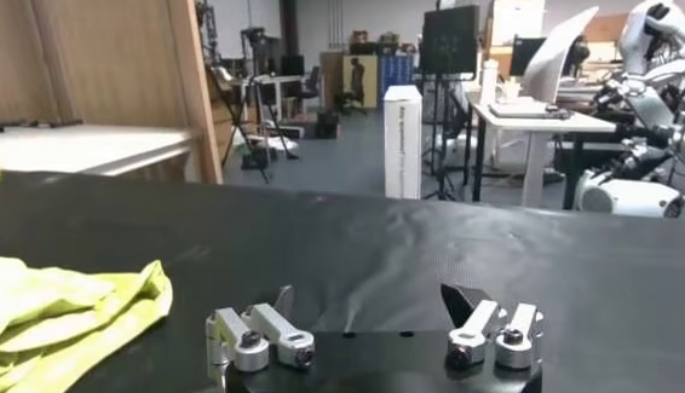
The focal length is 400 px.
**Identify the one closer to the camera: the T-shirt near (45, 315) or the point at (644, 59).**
the T-shirt near (45, 315)

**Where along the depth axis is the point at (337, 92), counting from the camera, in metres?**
7.04 m

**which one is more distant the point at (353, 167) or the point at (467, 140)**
the point at (353, 167)

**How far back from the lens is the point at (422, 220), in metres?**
0.55 m

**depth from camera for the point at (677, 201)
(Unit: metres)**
2.26 m

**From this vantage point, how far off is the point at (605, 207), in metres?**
2.34 m

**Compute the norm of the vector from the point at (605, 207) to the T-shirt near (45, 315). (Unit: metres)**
2.71 m

